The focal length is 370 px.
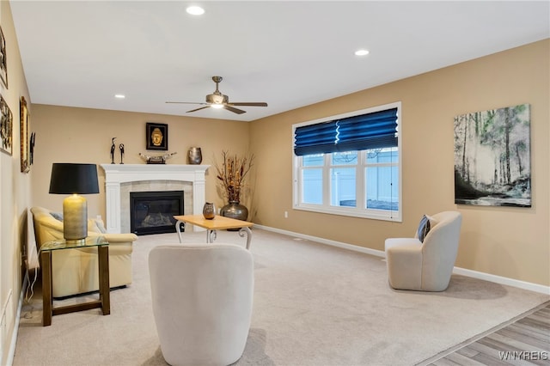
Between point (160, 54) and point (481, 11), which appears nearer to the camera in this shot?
point (481, 11)

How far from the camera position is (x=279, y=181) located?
24.4ft

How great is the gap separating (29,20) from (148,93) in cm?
259

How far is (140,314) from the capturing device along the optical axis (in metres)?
3.12

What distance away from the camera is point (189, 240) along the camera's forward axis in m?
6.55

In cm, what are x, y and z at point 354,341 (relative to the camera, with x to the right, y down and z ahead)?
(56, 112, 261)

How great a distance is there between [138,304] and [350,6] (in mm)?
3120

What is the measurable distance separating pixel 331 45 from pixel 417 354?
2812 millimetres

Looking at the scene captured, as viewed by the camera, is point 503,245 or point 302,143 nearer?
point 503,245

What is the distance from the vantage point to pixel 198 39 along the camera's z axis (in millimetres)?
3477

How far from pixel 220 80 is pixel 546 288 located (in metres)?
4.28

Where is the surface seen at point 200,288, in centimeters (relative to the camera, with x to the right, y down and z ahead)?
(-42, 59, 206)

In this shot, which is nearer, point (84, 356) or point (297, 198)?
point (84, 356)

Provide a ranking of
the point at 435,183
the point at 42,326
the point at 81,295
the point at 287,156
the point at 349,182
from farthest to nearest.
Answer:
the point at 287,156 → the point at 349,182 → the point at 435,183 → the point at 81,295 → the point at 42,326

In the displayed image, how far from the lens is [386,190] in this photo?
527 cm

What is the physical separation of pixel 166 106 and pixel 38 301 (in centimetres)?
411

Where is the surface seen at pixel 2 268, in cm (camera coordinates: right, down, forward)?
(-167, 52, 225)

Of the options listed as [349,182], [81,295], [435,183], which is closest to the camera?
[81,295]

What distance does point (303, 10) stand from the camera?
2.90m

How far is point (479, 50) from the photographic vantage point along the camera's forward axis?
3844 mm

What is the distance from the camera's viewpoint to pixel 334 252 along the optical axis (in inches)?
218

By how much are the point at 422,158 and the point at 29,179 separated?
18.6ft

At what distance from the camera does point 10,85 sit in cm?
286
